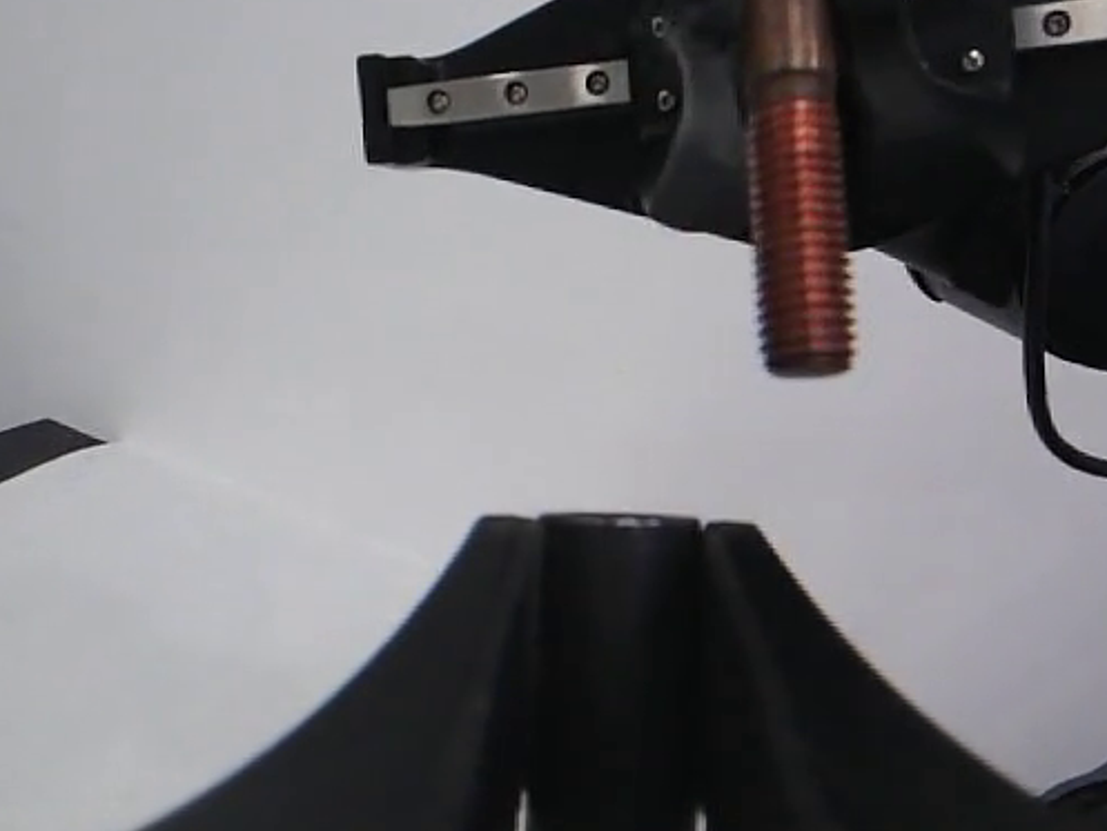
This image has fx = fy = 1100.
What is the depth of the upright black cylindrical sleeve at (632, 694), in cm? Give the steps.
Physical size: about 1.6 cm
Edges: (536, 691), (699, 697)
Size in the image = sqrt((699 - 536)^2 + (697 - 691)^2) = 163 px
Distance = focal length * physical size / size in the image = 1100 * 1.6 / 163 = 10.8 cm
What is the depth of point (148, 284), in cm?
80.3
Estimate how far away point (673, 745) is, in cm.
10.4
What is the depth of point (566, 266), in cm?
71.4
